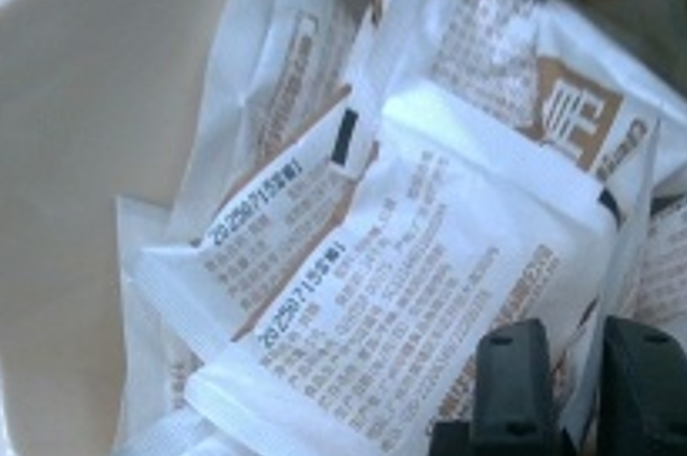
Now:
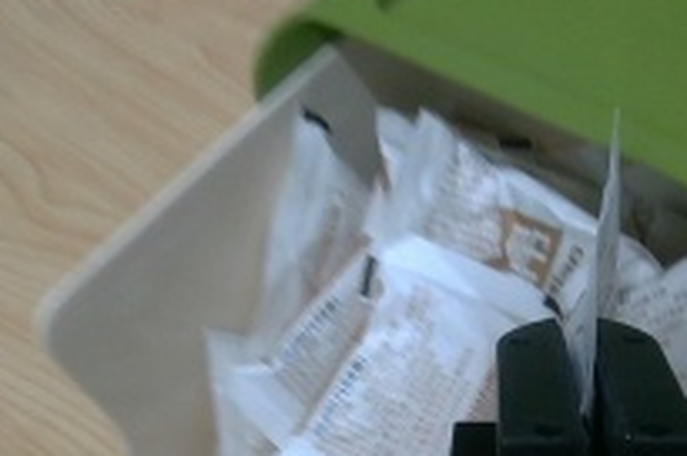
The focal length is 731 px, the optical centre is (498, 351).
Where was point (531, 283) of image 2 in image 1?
[573, 161]
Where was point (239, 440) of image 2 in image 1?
[152, 348]
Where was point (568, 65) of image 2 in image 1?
out of view
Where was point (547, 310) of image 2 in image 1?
[597, 205]
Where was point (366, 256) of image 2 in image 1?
[345, 109]
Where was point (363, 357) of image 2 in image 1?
[341, 244]
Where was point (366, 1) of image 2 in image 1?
out of view
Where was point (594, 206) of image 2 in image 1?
[663, 71]
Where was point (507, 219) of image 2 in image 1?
[547, 72]
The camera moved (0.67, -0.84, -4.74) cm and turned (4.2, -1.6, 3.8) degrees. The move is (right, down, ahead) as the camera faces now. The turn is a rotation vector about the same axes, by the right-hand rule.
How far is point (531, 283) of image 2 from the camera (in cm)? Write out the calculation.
Match in image 1: (573, 161)
Lens distortion: small
Without the rotation = (573, 161) rotated by (-4.2, 1.6, -3.8) degrees = (581, 212)
Disparity in y = 212 − 283 = -71 px
Pixels from centre = 212 − 351 = -139 px
Depth = (focal length × move down − pixels from centre × move ahead) / disparity = (731 × (-0.84) − (-139) × (-4.74)) / (-71) = (-614.04 − 658.86) / (-71) = -1272.9 / (-71) = 17.9 cm
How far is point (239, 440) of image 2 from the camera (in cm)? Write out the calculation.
Match in image 1: (152, 348)
Lens distortion: small
Without the rotation = (152, 348) rotated by (-4.2, 1.6, -3.8) degrees = (178, 423)
Disparity in x = 178 − 239 = -61 px
Pixels from centre = 178 − 498 = -320 px
Depth = (focal length × move right − pixels from centre × move ahead) / disparity = (731 × 0.67 − (-320) × (-4.74)) / (-61) = (489.77 − 1516.8) / (-61) = -1027.03 / (-61) = 16.8 cm
